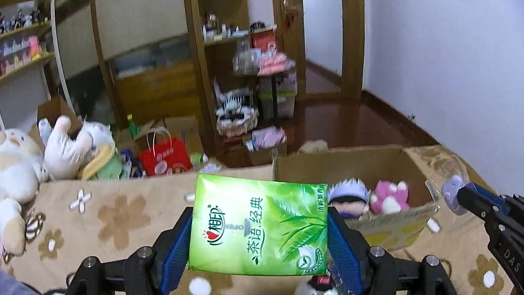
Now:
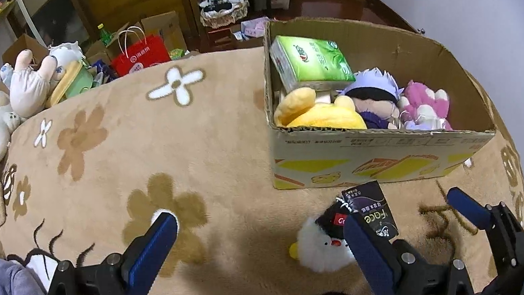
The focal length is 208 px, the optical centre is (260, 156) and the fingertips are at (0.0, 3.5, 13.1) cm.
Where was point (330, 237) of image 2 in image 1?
[317, 290]
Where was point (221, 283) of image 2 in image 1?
out of view
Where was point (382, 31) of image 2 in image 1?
[355, 152]
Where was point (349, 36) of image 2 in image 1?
[332, 160]
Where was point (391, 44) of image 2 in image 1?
[362, 158]
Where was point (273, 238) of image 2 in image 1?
out of view
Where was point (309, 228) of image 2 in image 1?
[302, 286]
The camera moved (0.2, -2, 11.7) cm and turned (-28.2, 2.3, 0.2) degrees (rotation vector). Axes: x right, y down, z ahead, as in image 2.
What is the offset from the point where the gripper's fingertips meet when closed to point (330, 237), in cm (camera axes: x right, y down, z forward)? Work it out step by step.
In image 1: (317, 290)
Lens distortion: too large to triangulate
Depth ≈ 15.8 cm
Right of the camera ≈ 5.9 cm
Down from the camera ≈ 6.9 cm
Offset = (right, down, depth) − fingertips = (5.9, 6.9, 15.8) − (0.0, 3.5, 13.1) = (5.9, 3.4, 2.7) cm
Would closing now pinch that exact spot? no
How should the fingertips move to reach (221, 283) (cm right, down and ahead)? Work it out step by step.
In image 1: out of view, so can't triangulate
Depth ≈ 17.1 cm
Right of the camera ≈ -3.8 cm
Down from the camera ≈ 12.3 cm
Offset = (right, down, depth) − fingertips = (-3.8, 12.3, 17.1) − (0.0, 3.5, 13.1) = (-3.8, 8.8, 4.0) cm
Would closing now pinch that exact spot? no
